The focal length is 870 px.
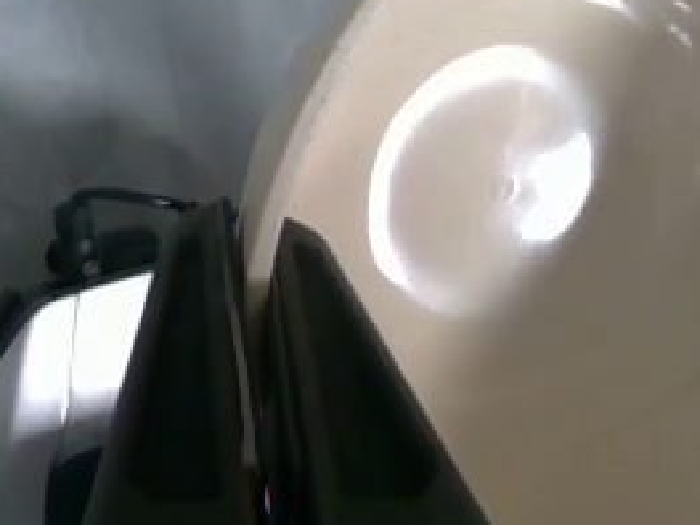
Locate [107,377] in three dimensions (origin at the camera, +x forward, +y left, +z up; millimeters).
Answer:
(501, 146, -69)

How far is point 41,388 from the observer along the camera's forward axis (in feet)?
1.569

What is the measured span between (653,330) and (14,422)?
382 millimetres

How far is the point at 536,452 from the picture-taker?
0.192m

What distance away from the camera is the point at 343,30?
0.379 feet

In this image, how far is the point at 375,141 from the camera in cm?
17.1

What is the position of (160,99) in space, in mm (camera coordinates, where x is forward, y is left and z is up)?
(710, 159, 136)

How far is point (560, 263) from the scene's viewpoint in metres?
0.198

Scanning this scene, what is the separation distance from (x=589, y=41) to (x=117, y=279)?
0.376m

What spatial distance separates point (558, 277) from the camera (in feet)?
0.651

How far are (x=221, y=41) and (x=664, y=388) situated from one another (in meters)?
0.603

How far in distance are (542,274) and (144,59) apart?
1.860ft

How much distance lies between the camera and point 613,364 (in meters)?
0.200

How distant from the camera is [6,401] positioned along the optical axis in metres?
0.470

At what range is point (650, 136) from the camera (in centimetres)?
19.5

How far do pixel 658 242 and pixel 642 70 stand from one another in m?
0.037

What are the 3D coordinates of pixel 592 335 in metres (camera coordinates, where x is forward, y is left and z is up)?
(0.200, -0.051, -0.016)

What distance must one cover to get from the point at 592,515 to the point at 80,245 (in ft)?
1.309
